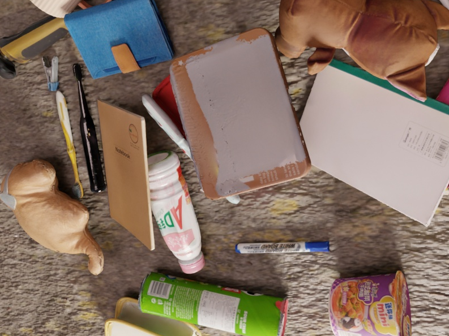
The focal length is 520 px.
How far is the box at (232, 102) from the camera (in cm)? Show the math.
Opposite edges: (215, 43), (260, 188)
Physical size ≈ 18.5 cm
Apparent size = √((260 - 215)² + (188 - 43)²) = 152 px
Depth = focal length · physical size / apparent size = 520 · 18.5 / 152 = 63.3 cm
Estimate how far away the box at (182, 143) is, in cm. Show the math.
Opposite edges: (163, 80), (235, 204)
Physical size ≈ 20.5 cm
Apparent size = √((235 - 163)² + (204 - 80)²) = 143 px
Depth = focal length · physical size / apparent size = 520 · 20.5 / 143 = 74.5 cm
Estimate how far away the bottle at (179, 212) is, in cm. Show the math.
Opposite edges: (156, 152), (191, 273)
Physical size ≈ 19.8 cm
Apparent size = √((191 - 156)² + (273 - 152)²) = 126 px
Depth = focal length · physical size / apparent size = 520 · 19.8 / 126 = 81.7 cm
